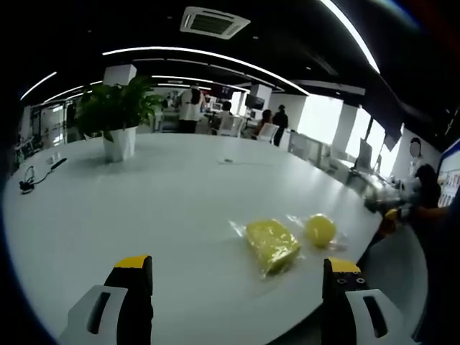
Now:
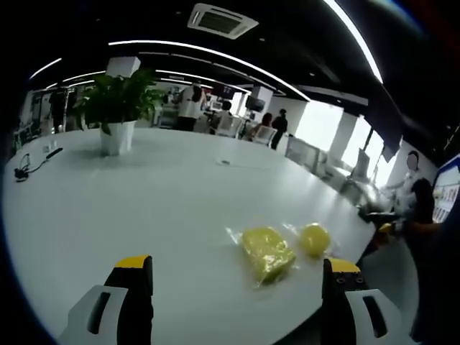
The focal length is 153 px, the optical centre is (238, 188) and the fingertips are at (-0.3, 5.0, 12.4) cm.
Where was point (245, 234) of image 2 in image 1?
[248, 227]
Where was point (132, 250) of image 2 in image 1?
[133, 250]
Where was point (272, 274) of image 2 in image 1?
[277, 265]
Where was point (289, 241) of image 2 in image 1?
[294, 233]
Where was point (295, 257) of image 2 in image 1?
[299, 248]
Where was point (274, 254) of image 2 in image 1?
[278, 244]
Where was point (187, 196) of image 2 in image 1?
[191, 195]
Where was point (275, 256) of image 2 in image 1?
[280, 247]
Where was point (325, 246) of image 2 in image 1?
[331, 237]
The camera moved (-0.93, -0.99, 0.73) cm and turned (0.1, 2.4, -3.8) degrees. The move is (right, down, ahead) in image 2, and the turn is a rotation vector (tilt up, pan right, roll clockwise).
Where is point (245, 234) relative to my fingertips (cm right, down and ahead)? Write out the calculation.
Same point in image 1: (248, 227)
Lens distortion: small
Corrected for the turn = (248, 227) rotated by (-0.1, -2.4, 3.8) degrees = (239, 228)
Parallax in x = 239 − 245 = -6 px, too small to triangulate
Depth ≈ 25.7 cm
Right of the camera ≈ 1.2 cm
Down from the camera ≈ 8.1 cm
From the fingertips = (right, down, depth) − fingertips = (1.2, 8.1, 25.7) − (-0.3, 5.0, 12.4) = (1.5, 3.1, 13.3) cm
Would closing now pinch that exact spot? no
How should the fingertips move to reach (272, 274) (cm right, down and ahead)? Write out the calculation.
Same point in image 1: (277, 265)
Lens distortion: too large to triangulate
Depth ≈ 20.3 cm
Right of the camera ≈ 5.2 cm
Down from the camera ≈ 13.3 cm
From the fingertips = (right, down, depth) − fingertips = (5.2, 13.3, 20.3) − (-0.3, 5.0, 12.4) = (5.5, 8.3, 7.9) cm
Would closing now pinch that exact spot? no
